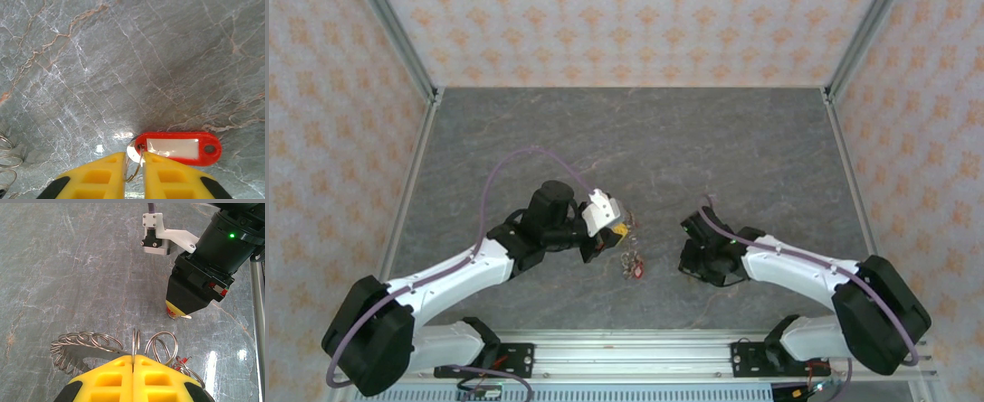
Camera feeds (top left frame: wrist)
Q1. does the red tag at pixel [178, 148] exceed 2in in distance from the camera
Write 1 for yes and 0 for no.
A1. 1

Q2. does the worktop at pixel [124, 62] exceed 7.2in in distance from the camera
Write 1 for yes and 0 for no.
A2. 0

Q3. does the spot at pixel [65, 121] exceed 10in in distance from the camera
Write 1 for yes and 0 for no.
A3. 0

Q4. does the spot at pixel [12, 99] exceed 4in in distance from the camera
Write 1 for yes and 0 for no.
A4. 1

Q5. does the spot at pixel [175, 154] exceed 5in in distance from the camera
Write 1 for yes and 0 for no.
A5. 0

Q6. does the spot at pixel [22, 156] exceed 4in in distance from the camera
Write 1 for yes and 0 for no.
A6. 1

